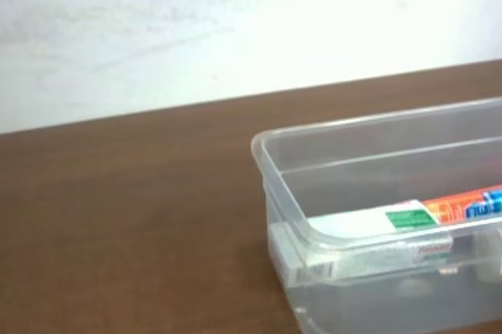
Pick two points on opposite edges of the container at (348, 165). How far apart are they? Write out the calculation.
Real size ≈ 15.5 cm
Edges: (450, 104), (481, 321)
Size in pixels = sqrt((481 - 450)^2 + (321 - 104)^2) = 219 px
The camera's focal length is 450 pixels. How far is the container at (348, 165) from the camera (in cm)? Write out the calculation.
Depth = focal length * real size / size in pixels = 450 * 15.5 / 219 = 31.8 cm
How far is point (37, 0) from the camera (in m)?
0.508
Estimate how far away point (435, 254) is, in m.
0.241
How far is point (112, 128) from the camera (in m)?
0.573
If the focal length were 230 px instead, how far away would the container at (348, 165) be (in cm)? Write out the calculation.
Depth = focal length * real size / size in pixels = 230 * 15.5 / 219 = 16.3 cm
